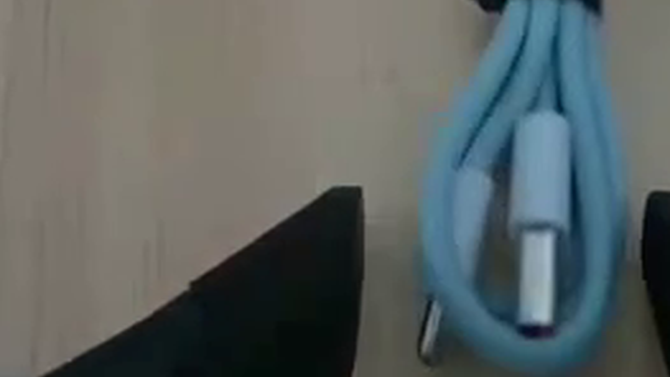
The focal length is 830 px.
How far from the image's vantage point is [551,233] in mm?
101

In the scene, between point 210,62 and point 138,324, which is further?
point 210,62

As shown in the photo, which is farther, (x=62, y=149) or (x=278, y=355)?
(x=62, y=149)

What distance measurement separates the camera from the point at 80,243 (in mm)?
126

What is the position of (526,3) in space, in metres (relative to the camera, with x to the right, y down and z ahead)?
(0.026, -0.025, 0.109)

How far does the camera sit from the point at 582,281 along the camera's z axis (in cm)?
10.3

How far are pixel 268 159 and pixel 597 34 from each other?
0.168ft

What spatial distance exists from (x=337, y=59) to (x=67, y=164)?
0.043 m

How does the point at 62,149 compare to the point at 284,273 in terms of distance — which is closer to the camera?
the point at 284,273

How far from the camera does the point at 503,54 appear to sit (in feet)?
0.352

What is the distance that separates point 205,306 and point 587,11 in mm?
67

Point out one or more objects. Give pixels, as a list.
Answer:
- short silvery-blue cable (528, 179)

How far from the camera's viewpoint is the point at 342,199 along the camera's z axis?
10.2 cm

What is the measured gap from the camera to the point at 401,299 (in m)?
0.114

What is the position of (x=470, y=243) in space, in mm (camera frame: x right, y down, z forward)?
(17, 7, 104)

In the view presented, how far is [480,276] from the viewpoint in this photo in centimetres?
10.9

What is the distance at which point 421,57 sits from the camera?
0.412 feet

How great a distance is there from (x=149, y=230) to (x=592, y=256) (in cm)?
6.3
